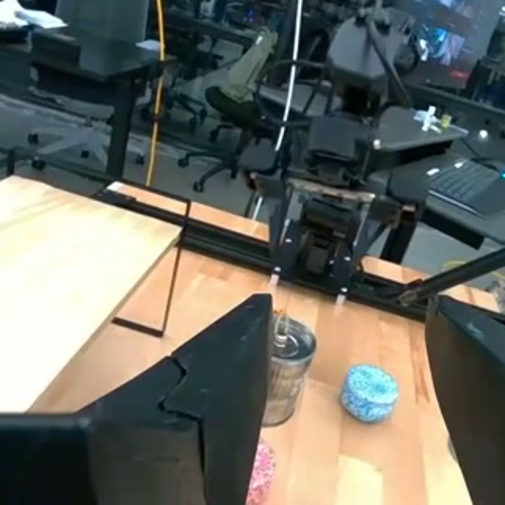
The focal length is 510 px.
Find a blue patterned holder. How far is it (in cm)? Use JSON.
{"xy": [370, 386], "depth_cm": 57.2}
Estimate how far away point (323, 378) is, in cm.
62.0
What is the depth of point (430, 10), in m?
1.225
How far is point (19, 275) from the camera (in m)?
0.407
